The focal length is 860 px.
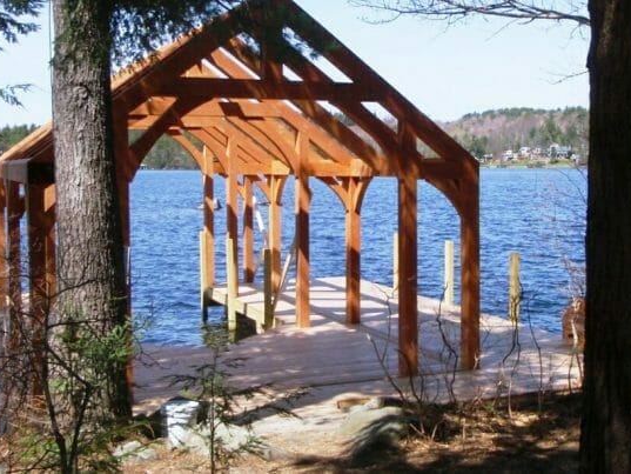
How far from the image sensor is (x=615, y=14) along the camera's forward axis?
3.28 metres

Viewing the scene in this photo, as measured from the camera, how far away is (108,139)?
6.15 meters

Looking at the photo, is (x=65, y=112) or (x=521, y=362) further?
(x=521, y=362)

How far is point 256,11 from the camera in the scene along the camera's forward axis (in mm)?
7217

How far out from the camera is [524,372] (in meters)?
8.71

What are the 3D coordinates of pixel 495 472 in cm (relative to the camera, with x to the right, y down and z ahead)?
(109, 142, 525)

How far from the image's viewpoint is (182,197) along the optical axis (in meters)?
75.3

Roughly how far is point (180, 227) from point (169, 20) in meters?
38.0

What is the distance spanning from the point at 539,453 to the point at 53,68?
422 cm

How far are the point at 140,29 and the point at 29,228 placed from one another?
75.2 inches

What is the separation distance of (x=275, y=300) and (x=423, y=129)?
4.84m

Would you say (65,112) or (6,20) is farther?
(6,20)

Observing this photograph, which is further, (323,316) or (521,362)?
(323,316)

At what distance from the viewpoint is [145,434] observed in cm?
639

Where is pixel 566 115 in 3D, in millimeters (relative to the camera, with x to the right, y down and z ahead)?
(3434, -1654, 11869)

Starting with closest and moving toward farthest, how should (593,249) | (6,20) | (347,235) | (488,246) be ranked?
1. (593,249)
2. (6,20)
3. (347,235)
4. (488,246)

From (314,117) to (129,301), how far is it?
9.38ft

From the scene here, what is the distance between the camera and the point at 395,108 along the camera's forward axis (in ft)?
27.6

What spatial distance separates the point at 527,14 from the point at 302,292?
206 inches

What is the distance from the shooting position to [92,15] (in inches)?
237

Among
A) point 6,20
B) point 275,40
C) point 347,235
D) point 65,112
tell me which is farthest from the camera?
point 347,235

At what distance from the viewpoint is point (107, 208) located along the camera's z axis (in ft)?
20.1

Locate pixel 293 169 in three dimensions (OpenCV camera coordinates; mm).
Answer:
(-298, -894, 11512)
